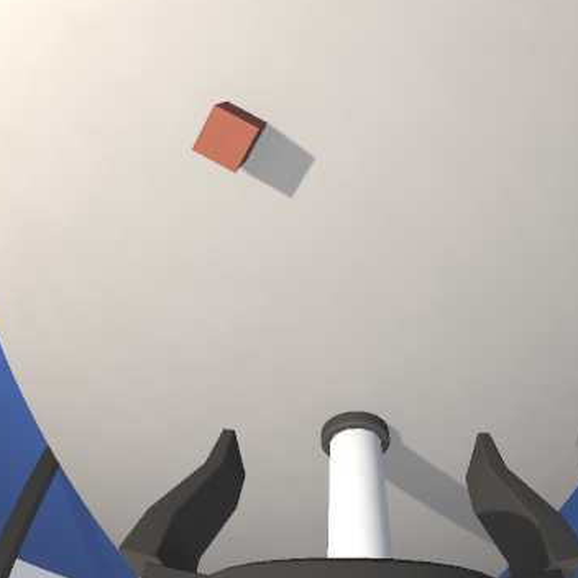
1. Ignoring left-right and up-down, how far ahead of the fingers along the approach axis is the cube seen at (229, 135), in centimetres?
Around 22.7 centimetres to go.
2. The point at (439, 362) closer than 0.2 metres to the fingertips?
no
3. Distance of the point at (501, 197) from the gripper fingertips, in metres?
I'd put it at 0.318 metres.
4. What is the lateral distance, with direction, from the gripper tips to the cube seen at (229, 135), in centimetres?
About 10.2 centimetres left.
